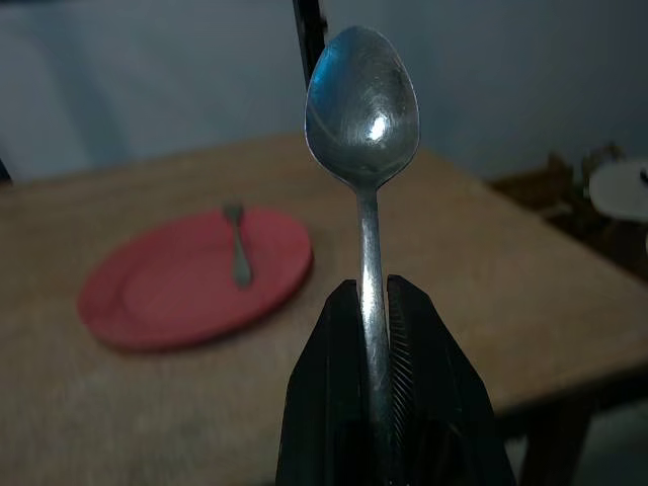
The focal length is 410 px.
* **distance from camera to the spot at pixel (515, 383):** 22 cm.
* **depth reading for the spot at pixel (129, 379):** 26 cm.
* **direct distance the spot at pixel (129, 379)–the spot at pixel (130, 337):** 3 cm.
